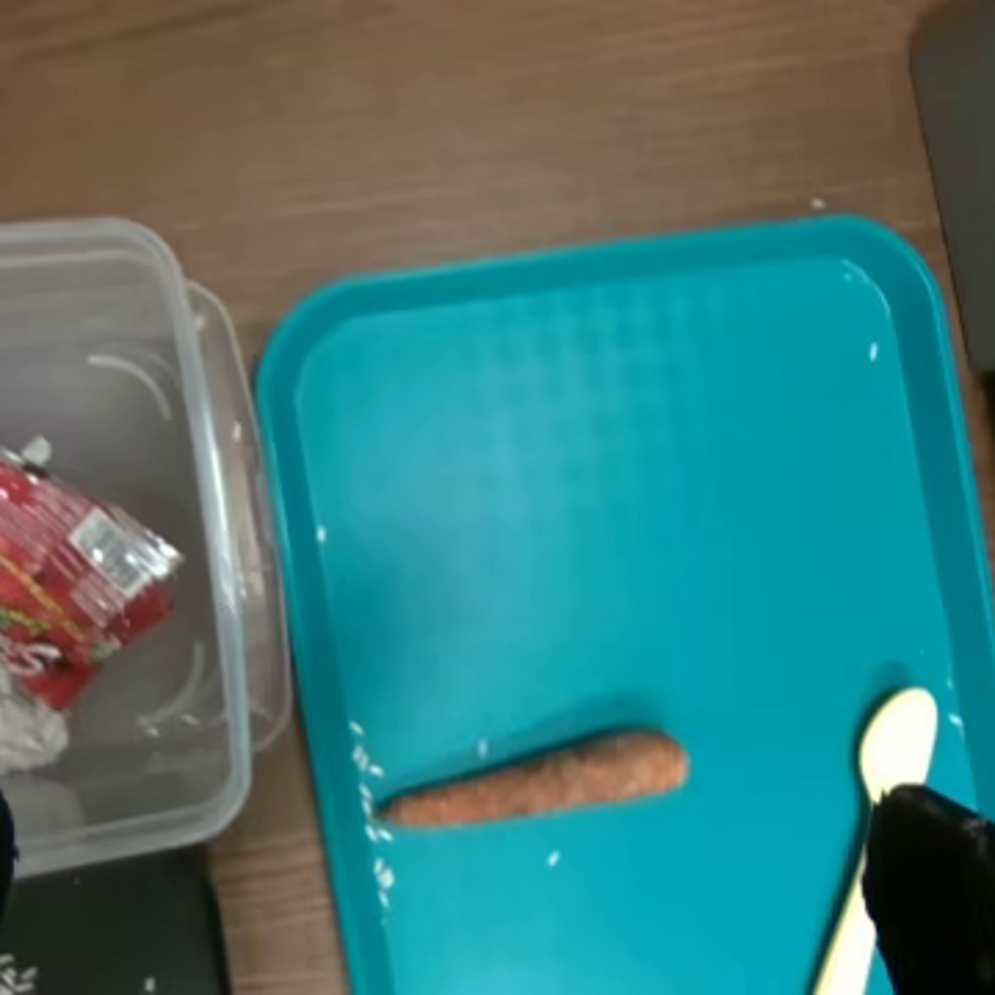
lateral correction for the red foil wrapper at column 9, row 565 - Left.
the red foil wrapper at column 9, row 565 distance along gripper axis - 20.6 cm.
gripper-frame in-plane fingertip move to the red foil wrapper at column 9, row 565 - 15.6 cm left / 8.9 cm down.
